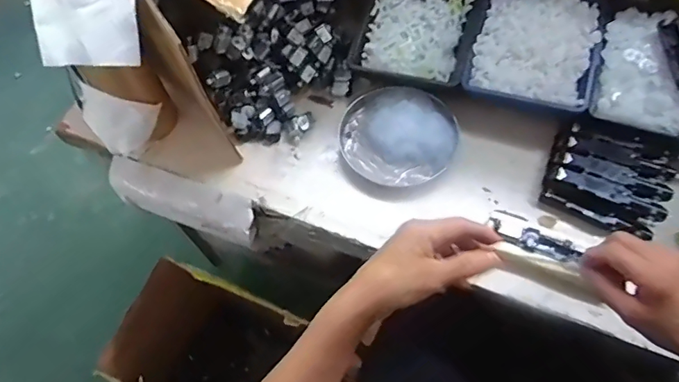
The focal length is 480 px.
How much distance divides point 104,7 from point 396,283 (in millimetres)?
358

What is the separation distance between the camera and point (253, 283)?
1.220 meters

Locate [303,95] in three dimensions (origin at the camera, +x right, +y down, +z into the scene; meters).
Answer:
(-0.049, -0.130, 0.654)

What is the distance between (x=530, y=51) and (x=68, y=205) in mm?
1303

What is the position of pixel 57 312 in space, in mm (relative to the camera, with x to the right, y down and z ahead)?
(-787, 340, 1345)

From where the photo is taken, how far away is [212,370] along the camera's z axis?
3.306 feet

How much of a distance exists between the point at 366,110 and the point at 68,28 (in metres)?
0.344

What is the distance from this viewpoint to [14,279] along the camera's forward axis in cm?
131.4

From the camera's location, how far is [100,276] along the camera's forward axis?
140.3 cm

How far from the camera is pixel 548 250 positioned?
511mm

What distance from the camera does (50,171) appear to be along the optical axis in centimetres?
137.1

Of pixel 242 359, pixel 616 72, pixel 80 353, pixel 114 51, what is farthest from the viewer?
pixel 80 353

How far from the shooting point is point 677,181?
1.757ft

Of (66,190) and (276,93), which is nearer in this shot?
(276,93)

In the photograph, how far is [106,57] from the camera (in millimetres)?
457

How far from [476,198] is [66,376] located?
126.2 centimetres

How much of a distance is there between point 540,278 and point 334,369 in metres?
0.264

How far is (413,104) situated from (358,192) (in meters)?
0.131

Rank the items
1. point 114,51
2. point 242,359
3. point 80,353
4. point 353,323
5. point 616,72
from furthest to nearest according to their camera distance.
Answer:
1. point 80,353
2. point 242,359
3. point 616,72
4. point 114,51
5. point 353,323

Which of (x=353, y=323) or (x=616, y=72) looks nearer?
(x=353, y=323)

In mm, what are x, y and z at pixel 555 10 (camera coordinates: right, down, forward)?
(262, -219, 584)

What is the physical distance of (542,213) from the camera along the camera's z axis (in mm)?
553

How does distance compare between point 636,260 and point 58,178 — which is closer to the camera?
point 636,260
